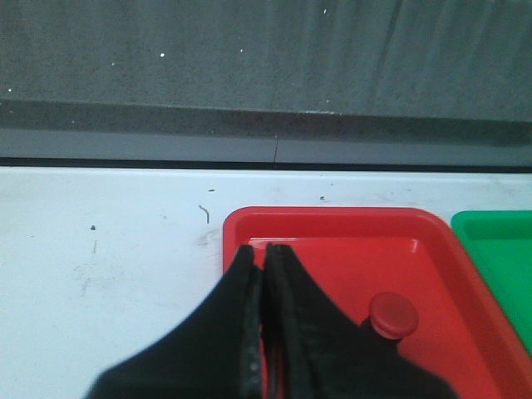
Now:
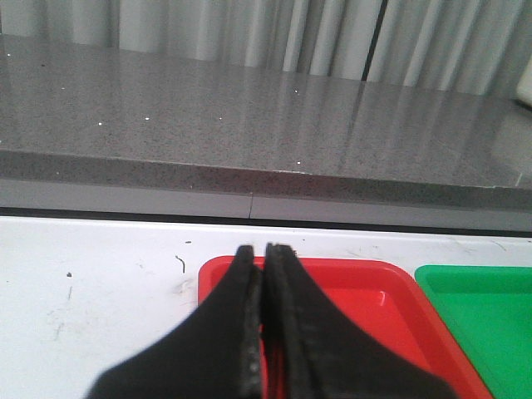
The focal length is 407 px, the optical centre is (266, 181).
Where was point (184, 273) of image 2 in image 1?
[209, 224]
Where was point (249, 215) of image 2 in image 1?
[274, 159]
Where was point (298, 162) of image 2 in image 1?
[327, 100]
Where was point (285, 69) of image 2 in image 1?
out of view
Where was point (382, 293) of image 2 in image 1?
[415, 240]
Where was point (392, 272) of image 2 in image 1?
[426, 219]
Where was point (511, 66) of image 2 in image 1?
out of view
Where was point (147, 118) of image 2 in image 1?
[162, 54]
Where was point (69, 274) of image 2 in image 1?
[93, 227]
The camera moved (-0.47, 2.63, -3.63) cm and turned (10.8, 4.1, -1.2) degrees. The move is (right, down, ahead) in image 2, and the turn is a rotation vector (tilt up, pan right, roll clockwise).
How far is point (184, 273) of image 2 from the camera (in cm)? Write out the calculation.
Match in image 1: (209, 224)
Lens distortion: small
Corrected for the turn = (209, 224) rotated by (-10.8, -4.1, 1.2) degrees = (174, 304)
Disparity in y = 304 - 273 = 31 px
Pixels from centre = 304 - 181 = 123 px
Depth = (focal length * move down - pixels from centre * move ahead) / disparity = (407 * 2.63 - 123 * (-3.63)) / 31 = (1070.41 - (-446.49)) / 31 = 1516.9 / 31 = 48.9 cm
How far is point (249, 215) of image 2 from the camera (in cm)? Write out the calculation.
Match in image 1: (274, 159)
Lens distortion: small
Corrected for the turn = (274, 159) rotated by (-10.8, -4.1, 1.2) degrees = (244, 236)
Disparity in y = 236 - 215 = 21 px
Pixels from centre = 236 - 181 = 55 px
Depth = (focal length * move down - pixels from centre * move ahead) / disparity = (407 * 2.63 - 55 * (-3.63)) / 21 = (1070.41 - (-199.65)) / 21 = 1270.06 / 21 = 60.5 cm
